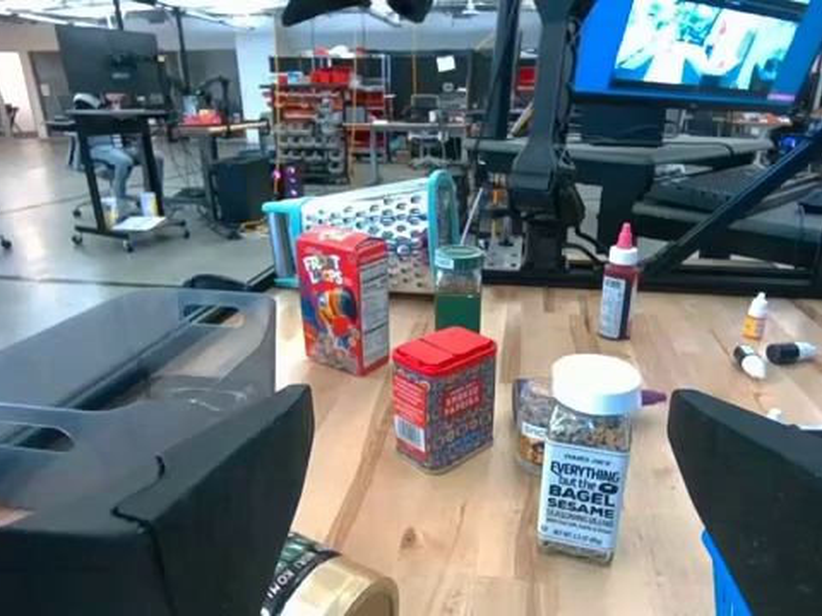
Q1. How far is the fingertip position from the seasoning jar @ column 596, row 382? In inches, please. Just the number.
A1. 8.0

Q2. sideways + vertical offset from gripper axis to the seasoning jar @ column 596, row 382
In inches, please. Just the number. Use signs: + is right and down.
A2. (2.8, 3.2)

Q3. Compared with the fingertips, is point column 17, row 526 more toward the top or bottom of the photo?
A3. bottom

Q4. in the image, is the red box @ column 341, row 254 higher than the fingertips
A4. yes

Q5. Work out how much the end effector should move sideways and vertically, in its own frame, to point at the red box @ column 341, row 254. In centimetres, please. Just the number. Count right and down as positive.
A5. (-10.2, 6.4)

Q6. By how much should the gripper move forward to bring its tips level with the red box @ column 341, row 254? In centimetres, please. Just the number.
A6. 38.8

